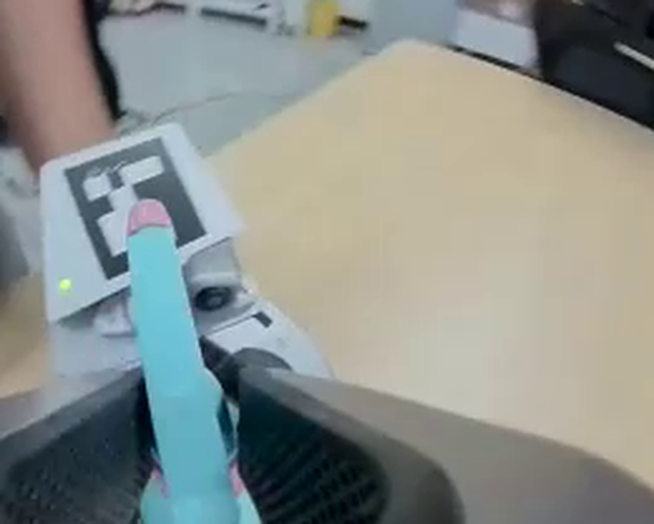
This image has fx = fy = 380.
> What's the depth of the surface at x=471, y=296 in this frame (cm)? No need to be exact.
35
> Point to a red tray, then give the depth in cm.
not found
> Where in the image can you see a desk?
x=529, y=212
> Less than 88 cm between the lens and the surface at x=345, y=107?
yes
